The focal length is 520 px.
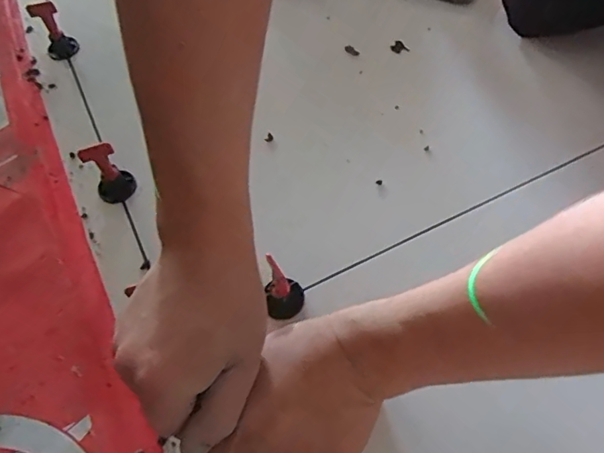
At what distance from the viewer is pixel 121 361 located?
26.8 centimetres

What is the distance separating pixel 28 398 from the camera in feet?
1.124

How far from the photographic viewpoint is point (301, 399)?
0.947 ft

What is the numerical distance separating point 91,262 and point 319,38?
1.000 ft

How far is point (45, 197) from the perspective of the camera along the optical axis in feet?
1.392

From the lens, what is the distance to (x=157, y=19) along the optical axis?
23.9cm

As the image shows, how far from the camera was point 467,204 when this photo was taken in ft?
1.339

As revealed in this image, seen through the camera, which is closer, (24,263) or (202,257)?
(202,257)

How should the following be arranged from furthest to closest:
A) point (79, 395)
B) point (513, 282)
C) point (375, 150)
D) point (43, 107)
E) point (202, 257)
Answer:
1. point (43, 107)
2. point (375, 150)
3. point (79, 395)
4. point (202, 257)
5. point (513, 282)

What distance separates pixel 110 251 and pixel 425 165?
0.260 metres

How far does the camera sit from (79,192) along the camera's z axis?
1.423 feet

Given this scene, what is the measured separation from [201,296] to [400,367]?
0.112 m

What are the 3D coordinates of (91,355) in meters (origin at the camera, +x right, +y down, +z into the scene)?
(-0.143, 0.088, 0.356)

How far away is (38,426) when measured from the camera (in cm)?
33.2

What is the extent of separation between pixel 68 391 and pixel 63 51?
343 mm

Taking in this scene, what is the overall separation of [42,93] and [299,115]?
249 millimetres

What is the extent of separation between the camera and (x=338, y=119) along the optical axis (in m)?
0.454

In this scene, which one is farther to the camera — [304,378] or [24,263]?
[24,263]

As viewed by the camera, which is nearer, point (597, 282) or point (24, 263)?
point (597, 282)

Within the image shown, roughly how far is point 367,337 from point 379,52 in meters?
0.312

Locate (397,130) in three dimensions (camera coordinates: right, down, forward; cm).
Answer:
(8.3, -8.3, 45.3)

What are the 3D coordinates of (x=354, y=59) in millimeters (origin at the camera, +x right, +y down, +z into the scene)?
(50, -158, 496)

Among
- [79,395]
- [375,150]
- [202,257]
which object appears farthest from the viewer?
[375,150]
